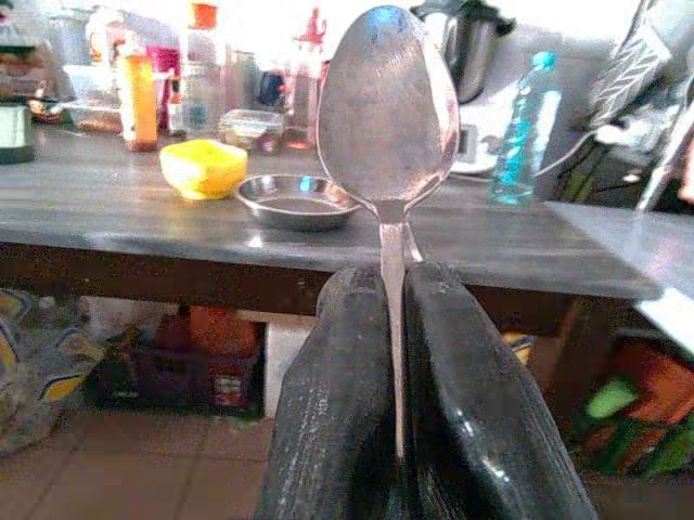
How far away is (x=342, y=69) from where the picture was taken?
0.122 m

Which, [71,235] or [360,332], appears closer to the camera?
[360,332]

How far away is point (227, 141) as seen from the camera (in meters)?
0.808

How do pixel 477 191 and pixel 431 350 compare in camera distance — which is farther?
pixel 477 191

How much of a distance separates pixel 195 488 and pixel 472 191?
0.850 m

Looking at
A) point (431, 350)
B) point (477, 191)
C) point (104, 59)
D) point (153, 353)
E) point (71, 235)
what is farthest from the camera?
point (153, 353)

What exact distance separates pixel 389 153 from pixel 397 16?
0.039 meters

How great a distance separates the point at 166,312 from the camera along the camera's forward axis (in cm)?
111.8

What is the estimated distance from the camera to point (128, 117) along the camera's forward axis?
0.722 metres

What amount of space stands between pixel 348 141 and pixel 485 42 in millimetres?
816

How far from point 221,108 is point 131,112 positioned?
0.194 m

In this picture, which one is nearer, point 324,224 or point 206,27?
point 324,224

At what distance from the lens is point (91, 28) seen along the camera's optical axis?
2.921 feet

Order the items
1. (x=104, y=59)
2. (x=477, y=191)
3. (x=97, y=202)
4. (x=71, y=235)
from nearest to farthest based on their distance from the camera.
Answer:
(x=71, y=235) < (x=97, y=202) < (x=477, y=191) < (x=104, y=59)

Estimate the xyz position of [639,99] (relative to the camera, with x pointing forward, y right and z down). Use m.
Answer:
(0.883, 0.592, -0.312)

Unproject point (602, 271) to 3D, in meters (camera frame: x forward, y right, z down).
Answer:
(0.501, 0.294, 0.020)

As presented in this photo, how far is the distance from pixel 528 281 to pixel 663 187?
0.498 meters

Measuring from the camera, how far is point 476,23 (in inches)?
30.62

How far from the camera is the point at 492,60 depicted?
86.6 centimetres

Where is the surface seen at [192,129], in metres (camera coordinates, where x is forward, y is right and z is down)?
(0.860, -0.302, -0.244)

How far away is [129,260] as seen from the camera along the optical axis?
1.516 ft

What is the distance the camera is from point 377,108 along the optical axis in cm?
12.1

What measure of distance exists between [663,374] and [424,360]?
1104 mm
